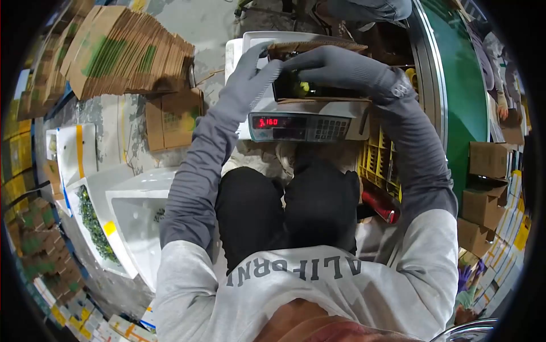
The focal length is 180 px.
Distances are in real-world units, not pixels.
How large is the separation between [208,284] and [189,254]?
0.167 ft

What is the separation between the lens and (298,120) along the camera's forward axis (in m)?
0.46

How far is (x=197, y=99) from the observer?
579 mm

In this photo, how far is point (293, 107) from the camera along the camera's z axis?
1.365ft

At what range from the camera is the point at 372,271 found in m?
0.18

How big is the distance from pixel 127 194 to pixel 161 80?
37.8cm

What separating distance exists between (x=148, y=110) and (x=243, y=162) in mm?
485

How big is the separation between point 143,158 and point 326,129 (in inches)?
31.47

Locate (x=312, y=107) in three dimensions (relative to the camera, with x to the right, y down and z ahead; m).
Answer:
(0.110, -0.171, 0.409)

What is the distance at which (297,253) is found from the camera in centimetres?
25.6

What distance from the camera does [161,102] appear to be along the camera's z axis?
57.2cm

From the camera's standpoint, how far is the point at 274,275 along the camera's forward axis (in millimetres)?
211

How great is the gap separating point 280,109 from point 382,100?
0.27m

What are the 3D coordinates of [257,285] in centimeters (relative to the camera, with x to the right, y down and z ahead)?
(-1.6, 14.7, 20.1)

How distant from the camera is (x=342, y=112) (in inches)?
16.60

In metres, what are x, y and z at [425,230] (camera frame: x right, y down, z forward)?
(0.204, 0.072, 0.152)

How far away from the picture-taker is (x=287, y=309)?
17.7cm
